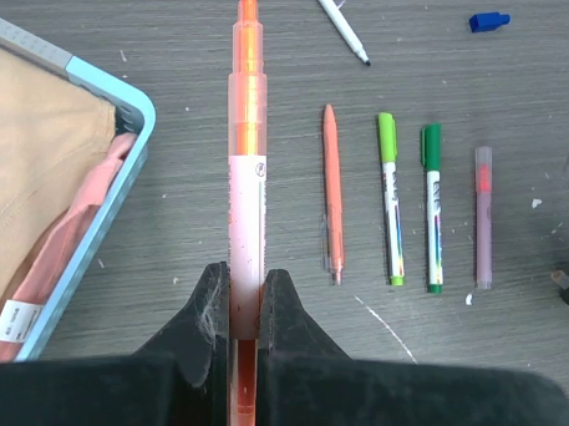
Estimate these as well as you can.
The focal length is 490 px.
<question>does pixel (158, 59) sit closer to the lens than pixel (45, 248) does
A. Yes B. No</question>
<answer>B</answer>
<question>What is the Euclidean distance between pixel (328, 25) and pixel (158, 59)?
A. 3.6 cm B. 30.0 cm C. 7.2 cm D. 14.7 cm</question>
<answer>D</answer>
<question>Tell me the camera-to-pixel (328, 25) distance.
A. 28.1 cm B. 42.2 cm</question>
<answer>B</answer>
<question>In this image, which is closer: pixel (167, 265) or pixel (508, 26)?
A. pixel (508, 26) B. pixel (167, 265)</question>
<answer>B</answer>
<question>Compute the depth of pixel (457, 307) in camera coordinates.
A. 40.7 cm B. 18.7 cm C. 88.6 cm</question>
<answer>A</answer>
